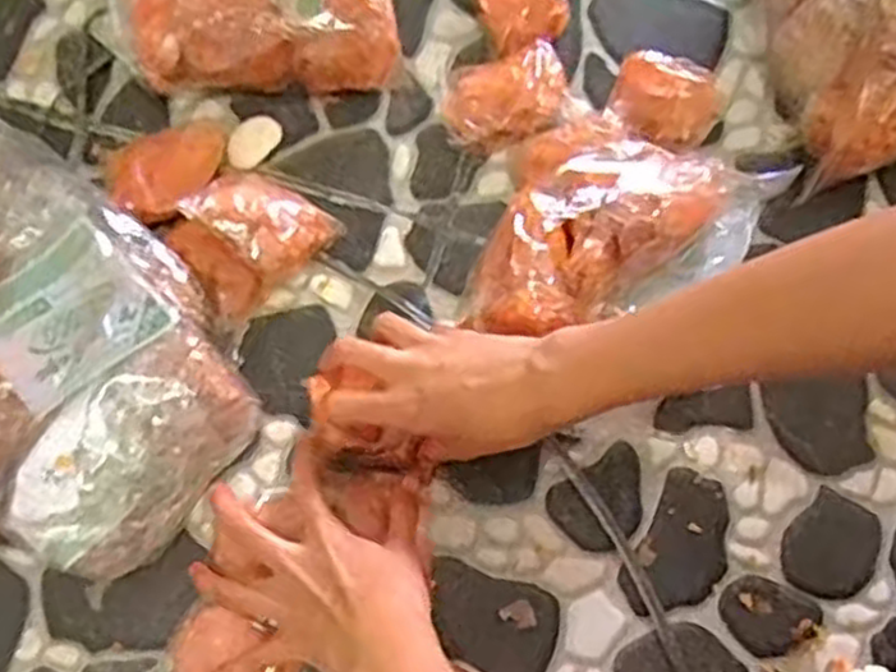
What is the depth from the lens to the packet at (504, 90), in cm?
58.1
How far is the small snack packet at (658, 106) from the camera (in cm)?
58.0
